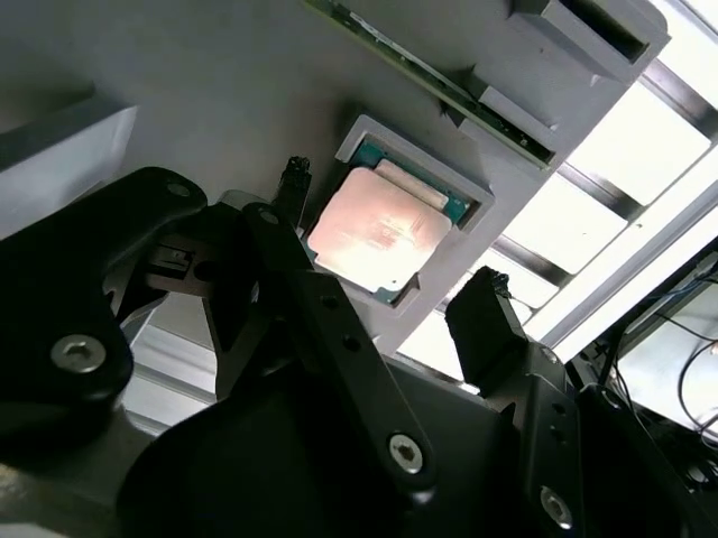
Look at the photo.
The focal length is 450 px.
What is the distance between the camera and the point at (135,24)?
Roughly 5.6 inches.
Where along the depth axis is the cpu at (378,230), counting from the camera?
Roughly 6.4 inches.
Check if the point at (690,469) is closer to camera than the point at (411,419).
No.
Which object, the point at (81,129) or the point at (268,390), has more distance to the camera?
The point at (81,129).
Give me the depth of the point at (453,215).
Roughly 6.4 inches.
